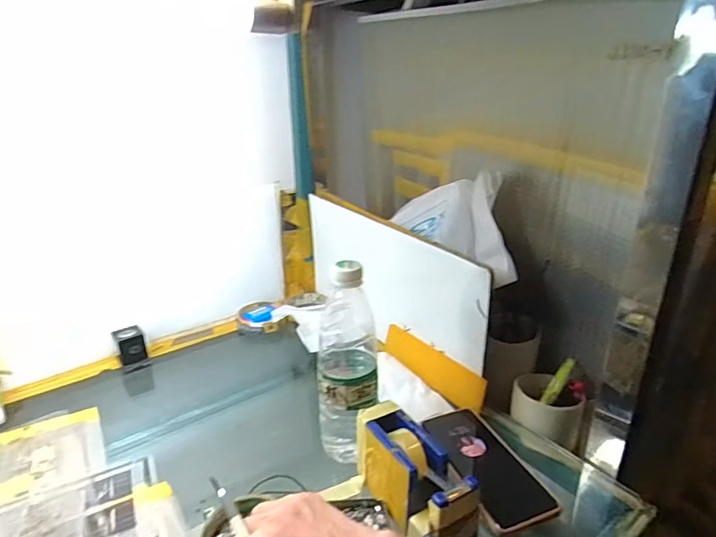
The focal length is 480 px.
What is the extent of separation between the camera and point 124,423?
0.802m

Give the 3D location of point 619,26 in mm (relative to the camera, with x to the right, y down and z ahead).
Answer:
(277, -257, 505)

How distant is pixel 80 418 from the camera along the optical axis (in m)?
0.618

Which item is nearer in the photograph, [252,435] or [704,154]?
[704,154]

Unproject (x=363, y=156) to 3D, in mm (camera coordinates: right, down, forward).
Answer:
(11, -238, 1012)

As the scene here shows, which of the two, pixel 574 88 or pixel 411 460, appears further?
pixel 574 88

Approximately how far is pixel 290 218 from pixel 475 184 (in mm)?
369

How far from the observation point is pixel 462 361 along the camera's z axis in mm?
628

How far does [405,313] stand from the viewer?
0.721 m

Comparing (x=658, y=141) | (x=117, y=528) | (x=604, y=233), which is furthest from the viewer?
(x=604, y=233)

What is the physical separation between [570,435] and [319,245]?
1.690 feet

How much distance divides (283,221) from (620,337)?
60.6 centimetres

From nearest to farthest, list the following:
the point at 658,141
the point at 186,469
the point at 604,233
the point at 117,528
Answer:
1. the point at 658,141
2. the point at 117,528
3. the point at 604,233
4. the point at 186,469

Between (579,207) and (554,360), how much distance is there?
8.41 inches

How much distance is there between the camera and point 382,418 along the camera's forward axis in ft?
1.590

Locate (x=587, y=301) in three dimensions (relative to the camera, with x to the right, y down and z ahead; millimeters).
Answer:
(284, 41, 591)

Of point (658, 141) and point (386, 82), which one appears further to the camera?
point (386, 82)

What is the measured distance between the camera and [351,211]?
30.90 inches

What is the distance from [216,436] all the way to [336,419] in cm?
40.6

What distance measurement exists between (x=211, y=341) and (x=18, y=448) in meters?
0.331

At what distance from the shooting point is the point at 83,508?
480mm

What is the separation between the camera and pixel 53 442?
57.4 cm

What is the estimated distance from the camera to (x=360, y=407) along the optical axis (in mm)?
505
